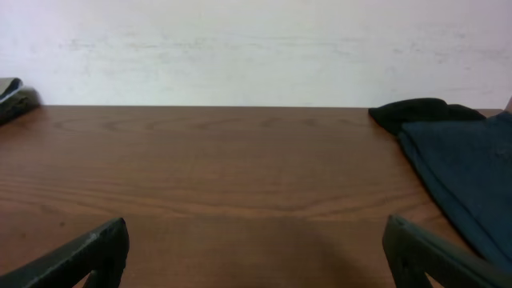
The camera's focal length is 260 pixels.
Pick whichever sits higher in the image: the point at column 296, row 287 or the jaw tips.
The jaw tips.

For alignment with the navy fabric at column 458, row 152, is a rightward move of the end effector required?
Yes.

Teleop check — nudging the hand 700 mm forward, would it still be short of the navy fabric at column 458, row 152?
No.

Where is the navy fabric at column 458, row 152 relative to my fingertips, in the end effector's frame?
Right by 309 mm / down by 104 mm / forward by 280 mm.

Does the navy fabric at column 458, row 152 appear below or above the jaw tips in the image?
Above.

